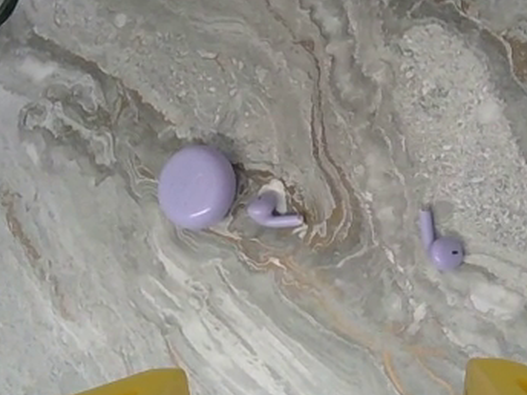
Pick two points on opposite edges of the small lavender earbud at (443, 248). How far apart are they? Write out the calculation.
Real span ≈ 2.8 cm
Edges: (420, 225), (460, 265)
Span in pixels = sqrt((460 - 420)^2 + (265 - 225)^2) = 57 px
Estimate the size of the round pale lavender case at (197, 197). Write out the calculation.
Real span ≈ 4.8 cm
Edges: (197, 146), (197, 228)
Span in pixels = 228 - 146 = 82 px
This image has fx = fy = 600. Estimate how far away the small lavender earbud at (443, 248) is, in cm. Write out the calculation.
Distance from the camera = focal length * real span / span in pixels = 600 * 2.8 / 57 = 29.5 cm
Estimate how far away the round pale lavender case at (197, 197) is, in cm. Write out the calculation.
Distance from the camera = focal length * real span / span in pixels = 600 * 4.8 / 82 = 35.1 cm
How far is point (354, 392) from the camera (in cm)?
30.4
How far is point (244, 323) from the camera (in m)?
0.337
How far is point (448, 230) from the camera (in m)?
0.300
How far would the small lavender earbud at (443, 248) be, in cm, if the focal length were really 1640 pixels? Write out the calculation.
Distance from the camera = focal length * real span / span in pixels = 1640 * 2.8 / 57 = 80.6 cm
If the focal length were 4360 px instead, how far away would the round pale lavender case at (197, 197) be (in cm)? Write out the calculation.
Distance from the camera = focal length * real span / span in pixels = 4360 * 4.8 / 82 = 255.2 cm
